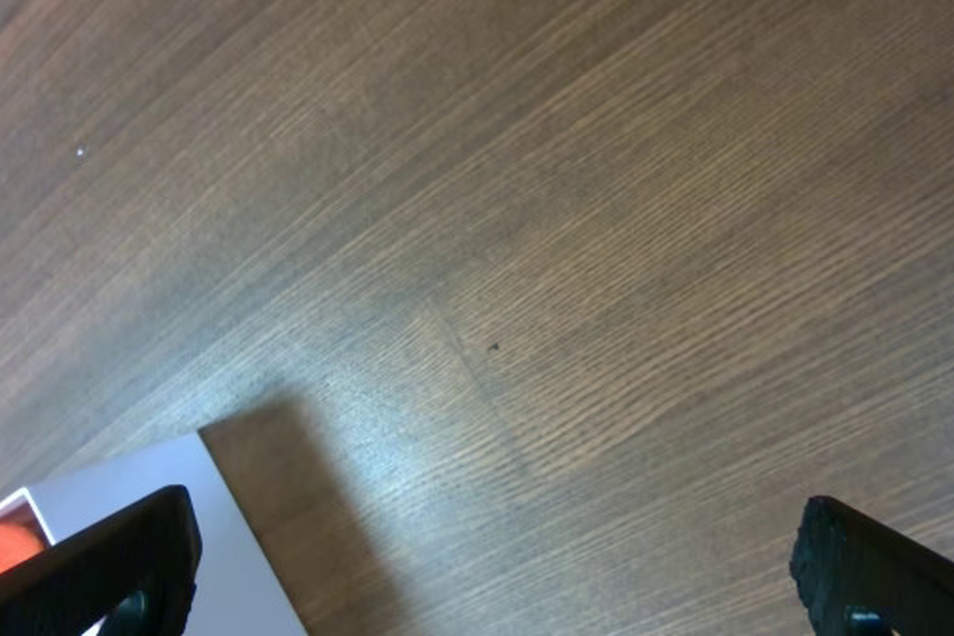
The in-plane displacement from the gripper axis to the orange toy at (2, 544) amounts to 22 centimetres left and 14 centimetres down.
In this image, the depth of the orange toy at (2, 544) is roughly 27 centimetres.
